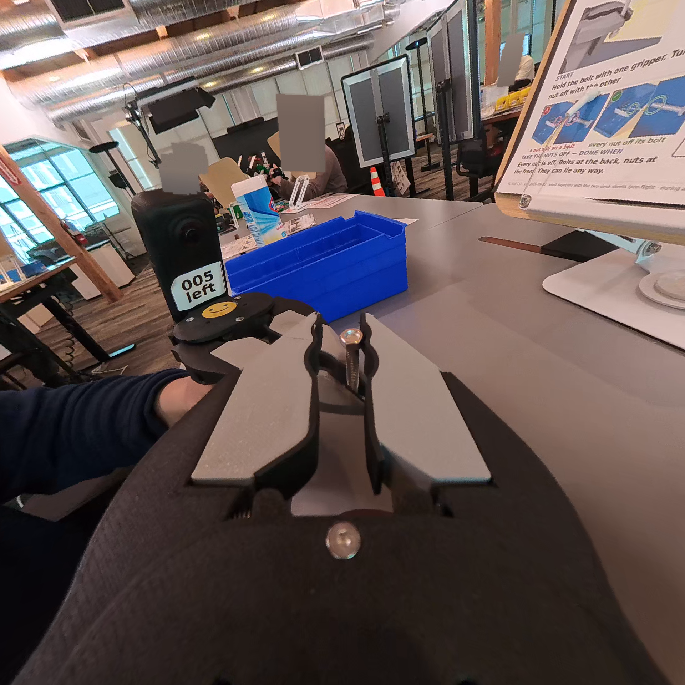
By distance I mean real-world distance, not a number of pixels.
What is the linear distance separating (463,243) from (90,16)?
14.936 ft

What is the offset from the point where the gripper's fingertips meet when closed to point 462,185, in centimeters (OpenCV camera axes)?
(161.7, -209.0, 370.4)

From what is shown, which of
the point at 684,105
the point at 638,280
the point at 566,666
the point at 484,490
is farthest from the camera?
the point at 638,280

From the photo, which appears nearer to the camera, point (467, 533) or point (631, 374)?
point (467, 533)

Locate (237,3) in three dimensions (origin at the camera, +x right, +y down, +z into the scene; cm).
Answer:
(-124.4, -399.6, 339.0)

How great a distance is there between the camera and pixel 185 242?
18.6 centimetres

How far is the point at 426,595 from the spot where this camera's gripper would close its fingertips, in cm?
12.2

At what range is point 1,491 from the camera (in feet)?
0.961

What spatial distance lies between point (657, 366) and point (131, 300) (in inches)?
206.38

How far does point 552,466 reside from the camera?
0.201 metres

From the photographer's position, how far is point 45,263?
4220 mm

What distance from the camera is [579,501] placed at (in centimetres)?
18.1

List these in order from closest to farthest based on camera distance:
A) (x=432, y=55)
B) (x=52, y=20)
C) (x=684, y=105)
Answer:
(x=684, y=105), (x=432, y=55), (x=52, y=20)

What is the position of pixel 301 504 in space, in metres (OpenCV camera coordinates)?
(-0.033, 0.130, 0.231)

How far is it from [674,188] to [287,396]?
0.961ft

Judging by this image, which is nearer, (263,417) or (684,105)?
(263,417)

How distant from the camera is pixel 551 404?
0.237 m

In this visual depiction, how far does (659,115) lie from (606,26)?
10.7 cm

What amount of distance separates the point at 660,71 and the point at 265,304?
0.334m

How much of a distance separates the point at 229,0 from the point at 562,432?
17.234 ft

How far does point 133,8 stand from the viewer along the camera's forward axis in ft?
9.664

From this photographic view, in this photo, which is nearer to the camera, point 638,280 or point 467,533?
point 467,533

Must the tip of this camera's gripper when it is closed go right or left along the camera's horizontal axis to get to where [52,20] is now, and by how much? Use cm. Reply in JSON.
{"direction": "left", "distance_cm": 279.1}

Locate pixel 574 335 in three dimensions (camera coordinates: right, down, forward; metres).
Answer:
(0.233, -0.007, 0.289)

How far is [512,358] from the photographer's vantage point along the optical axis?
0.288 metres

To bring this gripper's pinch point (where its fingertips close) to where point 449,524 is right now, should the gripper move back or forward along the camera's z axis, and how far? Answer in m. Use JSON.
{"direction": "back", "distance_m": 0.101}

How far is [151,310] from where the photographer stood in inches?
139.23
